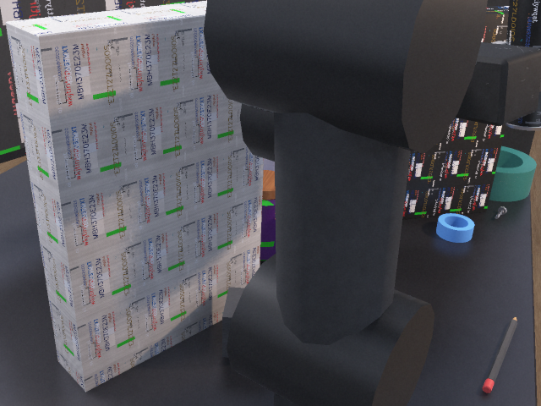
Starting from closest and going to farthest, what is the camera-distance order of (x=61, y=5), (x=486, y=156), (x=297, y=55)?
(x=297, y=55)
(x=61, y=5)
(x=486, y=156)

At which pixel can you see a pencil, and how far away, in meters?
(500,356), 0.614 meters

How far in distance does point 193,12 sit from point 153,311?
27.5cm

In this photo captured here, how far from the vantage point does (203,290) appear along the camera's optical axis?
2.038 feet

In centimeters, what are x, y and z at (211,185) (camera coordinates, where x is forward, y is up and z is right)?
(57.6, 1.6, -5.5)

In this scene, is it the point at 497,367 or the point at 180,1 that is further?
the point at 180,1

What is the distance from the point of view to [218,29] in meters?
0.240

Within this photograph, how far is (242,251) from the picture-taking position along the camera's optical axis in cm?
64.1

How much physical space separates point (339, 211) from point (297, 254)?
0.035m

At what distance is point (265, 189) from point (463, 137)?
305mm

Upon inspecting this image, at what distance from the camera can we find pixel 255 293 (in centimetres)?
32.8

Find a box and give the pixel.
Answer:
(133,182)

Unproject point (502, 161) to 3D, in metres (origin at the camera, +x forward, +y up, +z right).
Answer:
(1.008, 0.068, 0.382)

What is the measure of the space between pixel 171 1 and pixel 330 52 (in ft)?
2.515

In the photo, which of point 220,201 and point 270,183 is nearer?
point 220,201

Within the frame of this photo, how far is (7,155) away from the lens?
0.790 meters

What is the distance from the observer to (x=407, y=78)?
20.4cm

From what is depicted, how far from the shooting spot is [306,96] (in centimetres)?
23.1

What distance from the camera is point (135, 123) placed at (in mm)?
492
